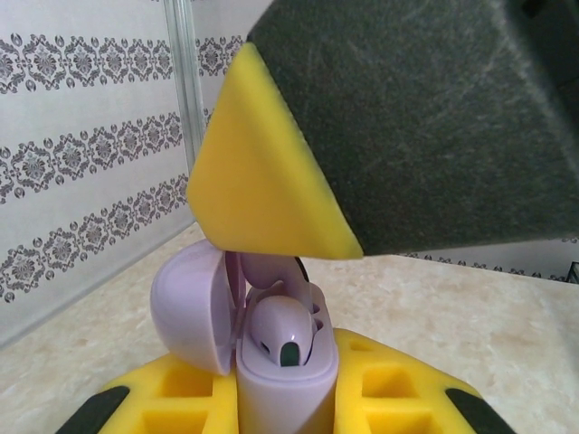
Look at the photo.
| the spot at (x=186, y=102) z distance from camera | 745mm |
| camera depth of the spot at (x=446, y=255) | 663mm |
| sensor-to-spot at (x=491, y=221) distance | 45mm |
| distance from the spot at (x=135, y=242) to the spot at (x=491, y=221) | 714mm |
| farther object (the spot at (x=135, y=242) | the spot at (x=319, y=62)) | The spot at (x=135, y=242) |
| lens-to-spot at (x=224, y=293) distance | 74mm |
